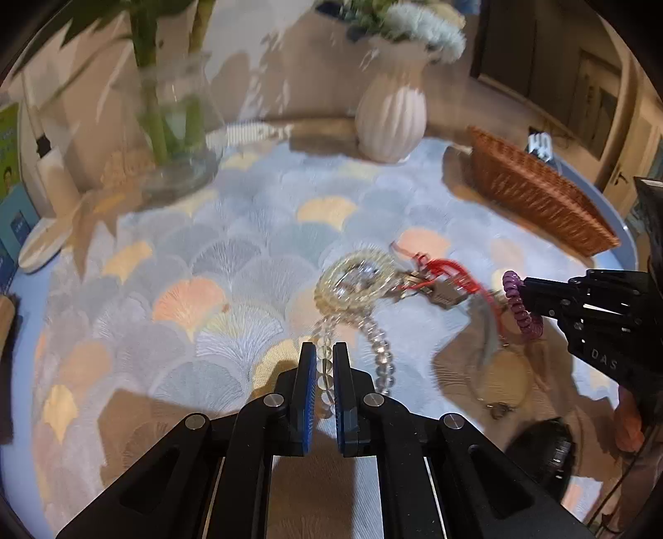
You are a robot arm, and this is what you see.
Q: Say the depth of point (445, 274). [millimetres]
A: 179 millimetres
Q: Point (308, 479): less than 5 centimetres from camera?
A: no
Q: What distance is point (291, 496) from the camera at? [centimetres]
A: 9.5 centimetres
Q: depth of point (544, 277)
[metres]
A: 0.201 metres
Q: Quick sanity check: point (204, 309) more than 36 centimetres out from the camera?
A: no
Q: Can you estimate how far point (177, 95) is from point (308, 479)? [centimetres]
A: 31.7 centimetres
